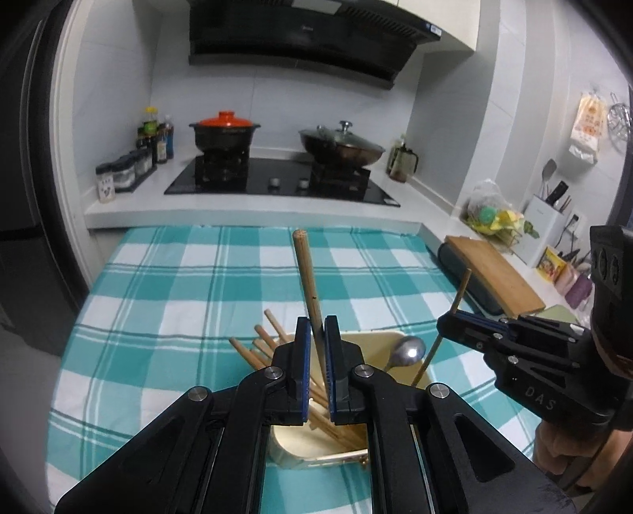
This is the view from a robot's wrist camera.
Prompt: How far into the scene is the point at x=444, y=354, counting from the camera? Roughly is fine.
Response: 0.38 metres.

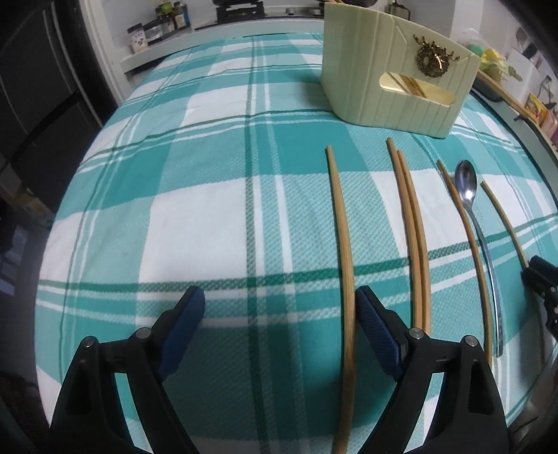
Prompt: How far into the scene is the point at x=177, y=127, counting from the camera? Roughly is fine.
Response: 0.20 metres.

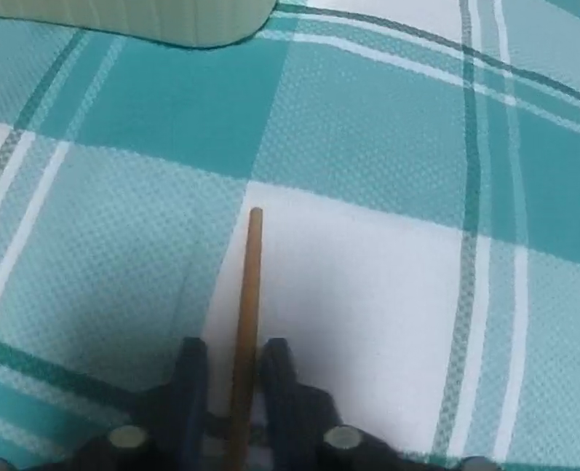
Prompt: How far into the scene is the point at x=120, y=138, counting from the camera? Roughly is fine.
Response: 0.15 metres.

